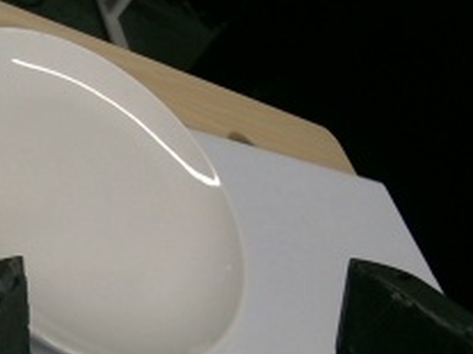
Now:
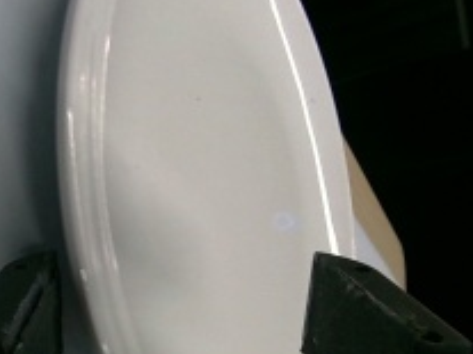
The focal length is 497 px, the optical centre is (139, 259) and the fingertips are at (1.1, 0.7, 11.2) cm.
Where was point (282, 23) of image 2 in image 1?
[46, 68]
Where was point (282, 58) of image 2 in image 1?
[71, 85]
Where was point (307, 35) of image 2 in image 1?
[83, 56]
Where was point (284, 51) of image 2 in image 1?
[67, 80]
